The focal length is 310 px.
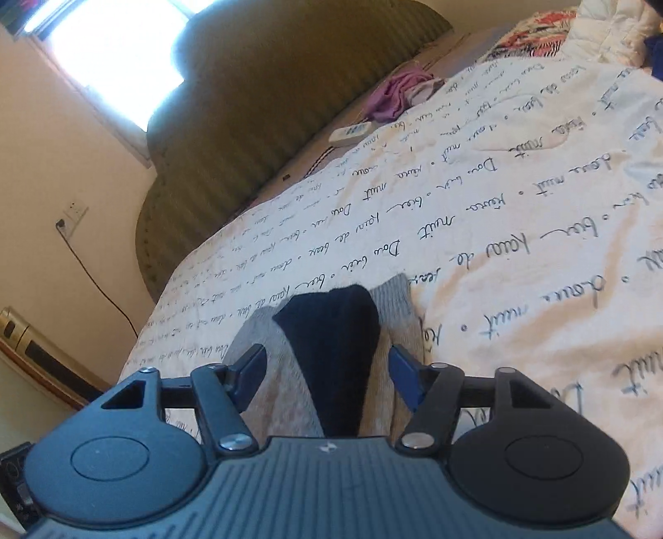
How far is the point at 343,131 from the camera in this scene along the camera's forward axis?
835mm

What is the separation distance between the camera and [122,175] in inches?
36.91

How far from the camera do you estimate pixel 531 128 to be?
0.257 metres

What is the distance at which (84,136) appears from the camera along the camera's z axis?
0.838 m

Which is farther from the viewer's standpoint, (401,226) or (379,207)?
(379,207)

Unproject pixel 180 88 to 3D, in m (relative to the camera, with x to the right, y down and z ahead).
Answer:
(-0.555, -0.710, 0.905)

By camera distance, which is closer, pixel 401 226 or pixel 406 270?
pixel 406 270

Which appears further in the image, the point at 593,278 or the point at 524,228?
the point at 524,228

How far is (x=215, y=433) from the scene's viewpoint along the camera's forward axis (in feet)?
0.189

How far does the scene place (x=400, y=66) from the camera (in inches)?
45.73

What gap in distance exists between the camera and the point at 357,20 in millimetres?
1093

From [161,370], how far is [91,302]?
27.27 inches

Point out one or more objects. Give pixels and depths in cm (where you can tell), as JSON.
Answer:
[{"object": "olive ribbed headboard", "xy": [265, 125], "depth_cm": 108.0}, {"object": "white remote", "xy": [350, 134], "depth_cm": 79.3}, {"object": "cable", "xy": [84, 267]}]

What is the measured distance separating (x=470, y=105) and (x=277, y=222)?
1.346 feet

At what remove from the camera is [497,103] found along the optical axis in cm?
32.2

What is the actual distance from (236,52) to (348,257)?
1.109 m

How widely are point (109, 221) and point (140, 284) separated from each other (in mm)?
275

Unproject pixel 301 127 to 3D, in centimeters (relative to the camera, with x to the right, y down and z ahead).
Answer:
(-10.8, -60.7, 114.3)
